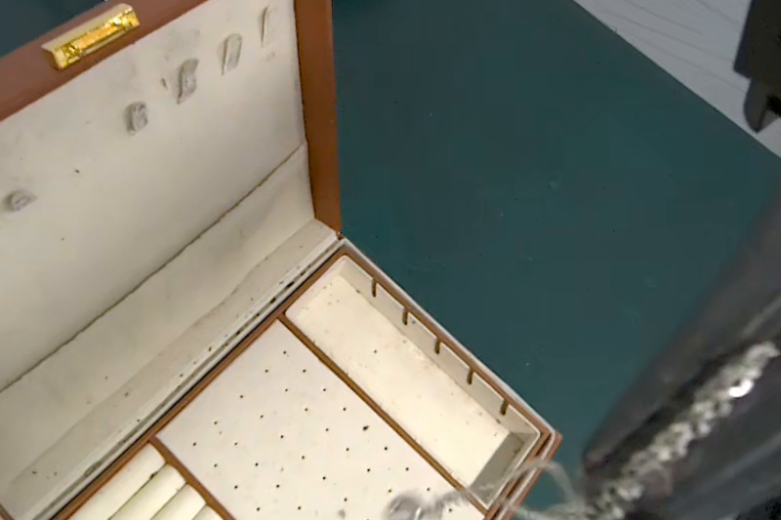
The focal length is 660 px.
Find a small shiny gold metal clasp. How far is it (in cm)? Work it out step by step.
Location: (69, 49)
Endpoints: (51, 58), (133, 12)
Size in pixels = sqrt((133 - 51)**2 + (58 - 12)**2) = 94 px
Actual size ~ 3.1 cm
Distance from the camera = focal length * actual size / size in pixels = 660 * 3.1 / 94 = 21.8 cm
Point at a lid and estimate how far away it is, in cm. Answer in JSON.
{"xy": [4, 248], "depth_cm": 24.2}
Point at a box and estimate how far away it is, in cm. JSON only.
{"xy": [69, 268], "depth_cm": 27.3}
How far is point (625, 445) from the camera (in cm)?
7.8
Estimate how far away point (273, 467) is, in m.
0.32
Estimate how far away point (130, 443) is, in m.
0.32
